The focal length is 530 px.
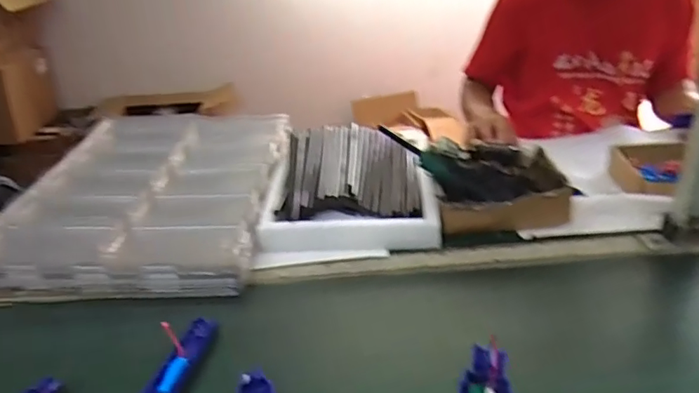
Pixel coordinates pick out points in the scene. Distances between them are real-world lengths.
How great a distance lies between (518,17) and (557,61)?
133 millimetres

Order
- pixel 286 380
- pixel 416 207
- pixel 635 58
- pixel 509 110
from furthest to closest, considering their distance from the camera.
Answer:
pixel 509 110 → pixel 635 58 → pixel 416 207 → pixel 286 380

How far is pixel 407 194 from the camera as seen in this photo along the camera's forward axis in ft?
2.94

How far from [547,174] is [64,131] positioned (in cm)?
208.5

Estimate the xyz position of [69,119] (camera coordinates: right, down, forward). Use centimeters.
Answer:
(-128.0, -35.2, 242.1)

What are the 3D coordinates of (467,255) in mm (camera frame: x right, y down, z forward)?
(179, 90, 804)

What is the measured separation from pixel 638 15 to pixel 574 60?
151 mm

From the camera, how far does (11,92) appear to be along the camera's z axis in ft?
6.82

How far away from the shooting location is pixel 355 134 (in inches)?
42.82

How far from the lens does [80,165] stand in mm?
1054

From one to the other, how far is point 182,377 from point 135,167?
0.64m

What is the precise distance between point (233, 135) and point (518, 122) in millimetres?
698

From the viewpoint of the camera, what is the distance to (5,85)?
81.72 inches

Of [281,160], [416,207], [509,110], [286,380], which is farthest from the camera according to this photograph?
[509,110]

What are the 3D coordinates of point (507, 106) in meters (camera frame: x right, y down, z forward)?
(0.394, -0.225, 1.321)

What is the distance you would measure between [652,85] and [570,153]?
274mm

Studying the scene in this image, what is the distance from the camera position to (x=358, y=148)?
1036 millimetres

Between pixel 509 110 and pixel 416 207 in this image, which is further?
pixel 509 110

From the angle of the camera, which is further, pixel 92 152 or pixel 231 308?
pixel 92 152

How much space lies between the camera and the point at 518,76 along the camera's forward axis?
1.24 metres

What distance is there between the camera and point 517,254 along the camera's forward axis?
0.81 metres

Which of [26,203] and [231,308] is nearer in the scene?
[231,308]

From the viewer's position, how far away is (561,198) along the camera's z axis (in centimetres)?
80.5
